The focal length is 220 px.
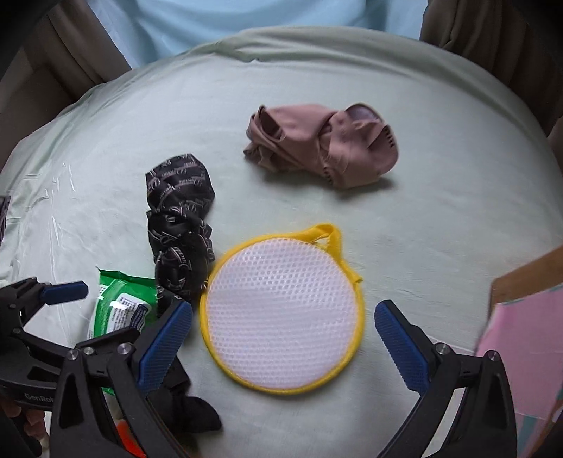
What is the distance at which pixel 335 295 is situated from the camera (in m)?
0.128

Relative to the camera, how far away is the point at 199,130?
21.8 cm

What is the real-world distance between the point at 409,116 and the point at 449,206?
12.4 centimetres

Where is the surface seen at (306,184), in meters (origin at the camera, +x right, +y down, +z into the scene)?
(0.019, -0.046, 0.172)

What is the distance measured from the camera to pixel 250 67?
27.3 centimetres

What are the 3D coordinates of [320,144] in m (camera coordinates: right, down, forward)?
(0.029, -0.074, 0.153)

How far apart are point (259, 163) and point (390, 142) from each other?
4.41 inches

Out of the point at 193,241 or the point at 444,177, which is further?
the point at 444,177

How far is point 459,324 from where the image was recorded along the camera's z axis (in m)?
0.114

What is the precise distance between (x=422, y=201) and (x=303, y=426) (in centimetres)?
19.6

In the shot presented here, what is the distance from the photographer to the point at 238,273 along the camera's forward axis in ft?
0.454

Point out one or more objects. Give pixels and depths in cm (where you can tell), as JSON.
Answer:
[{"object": "pink cardboard box", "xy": [528, 338]}, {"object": "crumpled pink garment", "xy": [324, 143], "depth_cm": 15.2}, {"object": "small black cloth", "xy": [194, 410], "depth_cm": 10.9}, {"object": "pale green bedsheet", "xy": [440, 197], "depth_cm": 15.2}]

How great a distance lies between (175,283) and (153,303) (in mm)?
28

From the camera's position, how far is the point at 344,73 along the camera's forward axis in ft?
0.777

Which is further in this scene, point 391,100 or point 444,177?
point 391,100

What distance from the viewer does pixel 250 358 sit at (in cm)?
12.0

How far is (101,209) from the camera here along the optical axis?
0.650 ft

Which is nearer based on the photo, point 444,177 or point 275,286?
point 275,286
